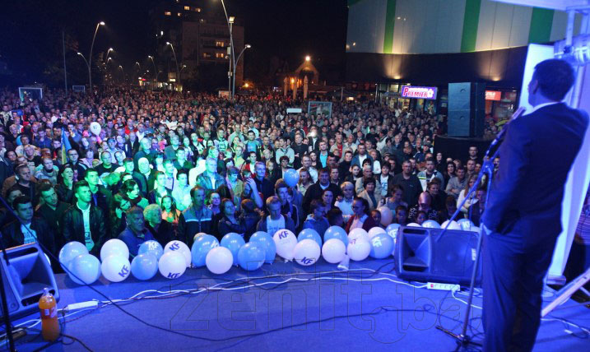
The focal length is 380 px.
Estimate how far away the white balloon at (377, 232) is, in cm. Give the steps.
Opposite edges: (367, 235), (385, 229)
True size ≈ 23.8 cm
Size in pixels = √((385 − 367)² + (235 − 229)²) = 19 px
Distance = focal length × true size ÷ size in pixels = 380 × 23.8 ÷ 19 = 476.0 cm
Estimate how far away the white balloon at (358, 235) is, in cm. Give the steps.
Opposite edges: (348, 235), (368, 233)
True size ≈ 25.7 cm
Size in pixels = √((368 − 348)² + (235 − 233)²) = 20 px
Distance = focal length × true size ÷ size in pixels = 380 × 25.7 ÷ 20 = 488.3 cm
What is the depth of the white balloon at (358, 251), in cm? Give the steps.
Opposite edges: (346, 249), (370, 249)
True size ≈ 30.0 cm
Size in pixels = 370 − 346 = 24 px
Distance = focal length × true size ÷ size in pixels = 380 × 30.0 ÷ 24 = 475.0 cm
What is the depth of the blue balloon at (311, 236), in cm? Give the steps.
Opposite edges: (297, 237), (322, 242)
True size ≈ 32.4 cm
Size in pixels = √((322 − 297)² + (242 − 237)²) = 25 px
Distance = focal length × true size ÷ size in pixels = 380 × 32.4 ÷ 25 = 492.5 cm
